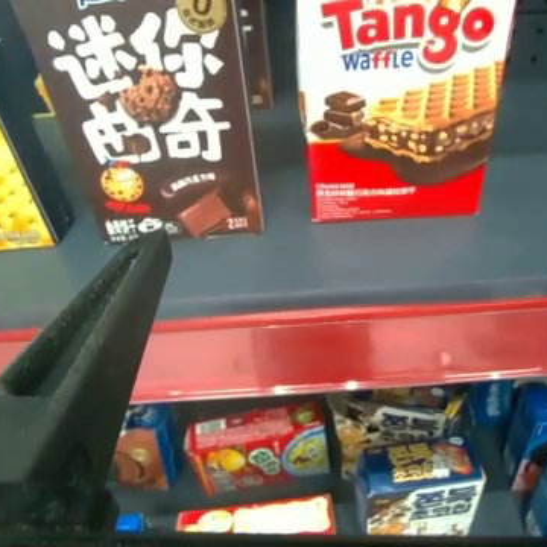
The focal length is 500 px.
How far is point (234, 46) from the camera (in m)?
0.22
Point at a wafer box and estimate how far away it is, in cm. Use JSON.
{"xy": [407, 99], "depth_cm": 24.8}
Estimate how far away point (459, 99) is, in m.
0.25
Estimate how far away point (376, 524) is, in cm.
46.9
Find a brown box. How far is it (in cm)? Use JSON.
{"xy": [148, 114], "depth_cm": 23.4}
